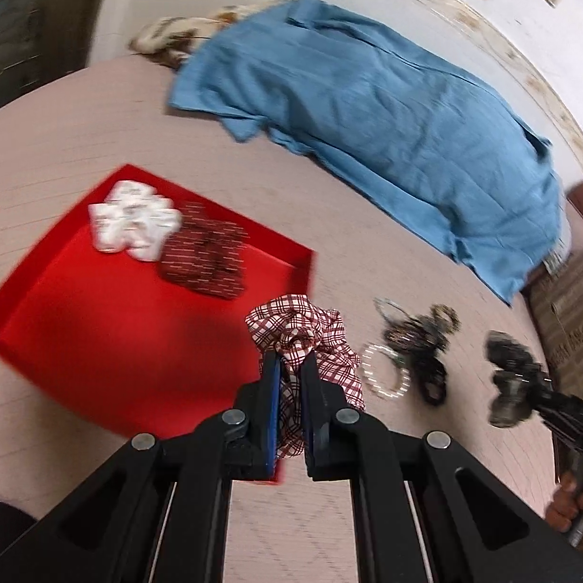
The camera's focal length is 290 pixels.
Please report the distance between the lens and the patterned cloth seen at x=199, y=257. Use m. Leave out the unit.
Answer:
0.247
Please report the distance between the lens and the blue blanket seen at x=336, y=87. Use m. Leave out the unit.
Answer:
0.476
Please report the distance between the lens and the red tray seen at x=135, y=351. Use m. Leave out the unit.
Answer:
0.197
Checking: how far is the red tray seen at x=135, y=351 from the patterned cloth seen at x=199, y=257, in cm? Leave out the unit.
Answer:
9.8
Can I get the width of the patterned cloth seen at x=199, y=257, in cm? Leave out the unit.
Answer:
7.0
